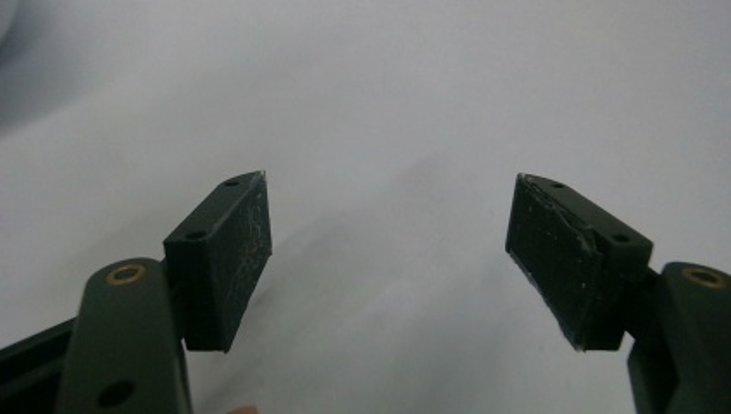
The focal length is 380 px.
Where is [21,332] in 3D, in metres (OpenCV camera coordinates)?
(-0.099, 0.036, 0.107)

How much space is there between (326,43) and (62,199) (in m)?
0.11

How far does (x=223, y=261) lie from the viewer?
0.249 feet

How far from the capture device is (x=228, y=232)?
79mm

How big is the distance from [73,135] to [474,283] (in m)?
0.15

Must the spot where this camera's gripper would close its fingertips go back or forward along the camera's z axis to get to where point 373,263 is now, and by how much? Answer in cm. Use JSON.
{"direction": "forward", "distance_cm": 2.0}

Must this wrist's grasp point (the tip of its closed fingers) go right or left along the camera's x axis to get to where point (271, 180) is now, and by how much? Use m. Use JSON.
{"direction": "left", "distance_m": 0.038}

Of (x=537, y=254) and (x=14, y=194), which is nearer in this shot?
(x=537, y=254)

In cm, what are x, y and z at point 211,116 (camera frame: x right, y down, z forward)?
(-5.7, -3.4, 13.9)

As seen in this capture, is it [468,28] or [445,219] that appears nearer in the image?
[445,219]

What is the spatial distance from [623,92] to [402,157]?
113 millimetres

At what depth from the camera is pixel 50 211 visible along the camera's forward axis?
0.12 meters

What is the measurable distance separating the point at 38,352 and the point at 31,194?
8.4cm

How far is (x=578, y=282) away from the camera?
7.6 cm

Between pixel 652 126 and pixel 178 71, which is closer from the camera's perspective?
pixel 178 71

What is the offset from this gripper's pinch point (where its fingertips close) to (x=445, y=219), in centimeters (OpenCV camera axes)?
(2.4, 0.9, 2.9)

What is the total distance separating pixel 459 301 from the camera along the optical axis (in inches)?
5.00

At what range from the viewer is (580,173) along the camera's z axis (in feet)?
0.50

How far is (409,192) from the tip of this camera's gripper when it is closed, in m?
0.03

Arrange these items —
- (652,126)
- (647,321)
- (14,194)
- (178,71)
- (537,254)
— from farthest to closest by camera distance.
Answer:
1. (652,126)
2. (178,71)
3. (14,194)
4. (537,254)
5. (647,321)

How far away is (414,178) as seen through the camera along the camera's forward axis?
0.462ft

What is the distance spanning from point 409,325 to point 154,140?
0.359 ft

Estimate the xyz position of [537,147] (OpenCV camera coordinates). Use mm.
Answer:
(70, -25, 153)

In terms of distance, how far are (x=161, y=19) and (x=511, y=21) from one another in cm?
15.5

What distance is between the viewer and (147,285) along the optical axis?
0.220 ft

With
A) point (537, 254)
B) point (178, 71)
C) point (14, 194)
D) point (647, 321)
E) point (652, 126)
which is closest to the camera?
point (647, 321)

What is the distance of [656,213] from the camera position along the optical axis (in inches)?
5.92
